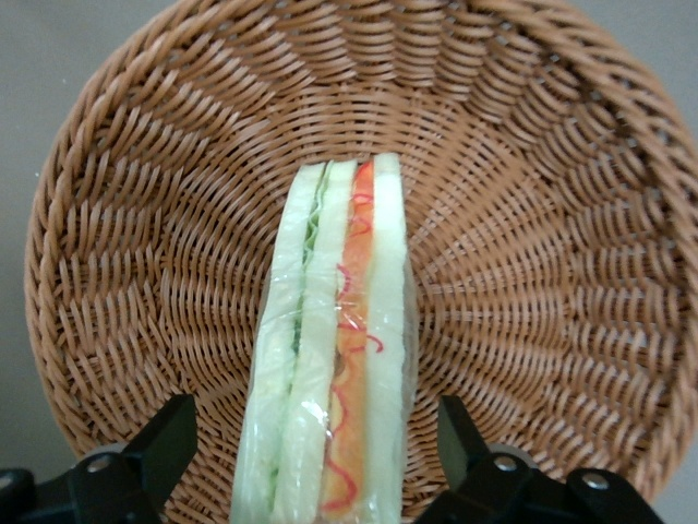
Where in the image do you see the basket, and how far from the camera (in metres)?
(546, 284), 0.204 metres

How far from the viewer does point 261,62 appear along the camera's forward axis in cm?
18.2

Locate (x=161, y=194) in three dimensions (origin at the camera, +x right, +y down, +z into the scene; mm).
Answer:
(-95, -36, 210)

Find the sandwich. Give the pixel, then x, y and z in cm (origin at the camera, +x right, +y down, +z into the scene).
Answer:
[333, 359], at (-0.6, 2.9, 13.2)

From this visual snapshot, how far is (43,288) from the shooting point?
18.4 centimetres

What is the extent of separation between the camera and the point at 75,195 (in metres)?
0.18

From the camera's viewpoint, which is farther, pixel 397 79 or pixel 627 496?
pixel 397 79

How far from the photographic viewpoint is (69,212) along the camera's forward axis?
0.18 m

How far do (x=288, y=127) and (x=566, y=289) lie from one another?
0.517 ft

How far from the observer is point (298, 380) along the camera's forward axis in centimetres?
12.9

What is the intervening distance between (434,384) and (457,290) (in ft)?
0.17

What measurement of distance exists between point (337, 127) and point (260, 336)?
11.2 centimetres

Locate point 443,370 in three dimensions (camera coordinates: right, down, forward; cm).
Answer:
(4.7, 5.3, 21.9)

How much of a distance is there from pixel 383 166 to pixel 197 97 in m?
0.09

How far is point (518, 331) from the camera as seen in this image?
0.21 meters

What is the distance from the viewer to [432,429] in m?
0.23

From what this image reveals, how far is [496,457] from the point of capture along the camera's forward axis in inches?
4.21

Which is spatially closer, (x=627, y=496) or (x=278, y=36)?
(x=627, y=496)

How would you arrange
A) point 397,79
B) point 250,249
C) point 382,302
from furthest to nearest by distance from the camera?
point 250,249
point 397,79
point 382,302
